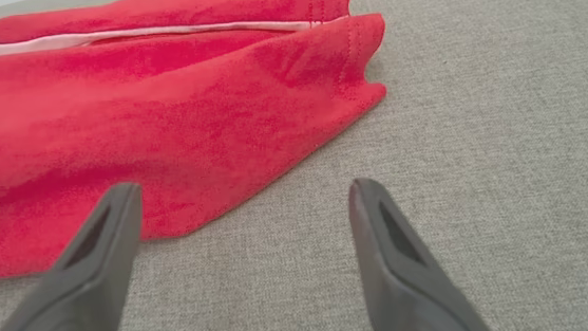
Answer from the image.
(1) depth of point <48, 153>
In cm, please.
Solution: 18.3 cm.
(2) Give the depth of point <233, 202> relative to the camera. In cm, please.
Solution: 20.9 cm.
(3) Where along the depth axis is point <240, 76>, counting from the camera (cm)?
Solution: 20.7 cm.
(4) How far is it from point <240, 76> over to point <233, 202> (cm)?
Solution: 5.1 cm.
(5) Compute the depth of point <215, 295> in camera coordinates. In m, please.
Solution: 0.187 m.
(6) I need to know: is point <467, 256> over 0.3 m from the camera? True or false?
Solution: False.
